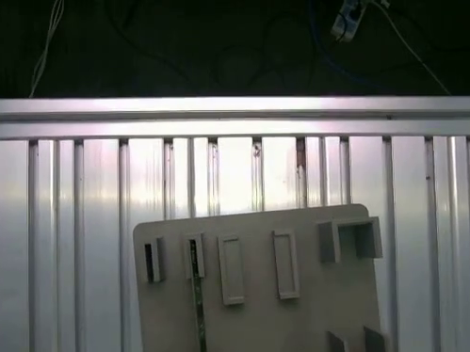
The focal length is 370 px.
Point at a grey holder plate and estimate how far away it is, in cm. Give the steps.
Position in the image: (289, 284)
Edge pixels: (143, 342), (379, 321)
Size in the image = √((379 − 143)² + (342 − 321)²) = 237 px
Actual size ≈ 20.5 cm
Depth = focal length × actual size ÷ size in the image = 370 × 20.5 ÷ 237 = 32.0 cm
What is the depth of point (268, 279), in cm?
32.1
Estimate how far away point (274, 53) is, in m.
1.15
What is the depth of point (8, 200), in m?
0.33
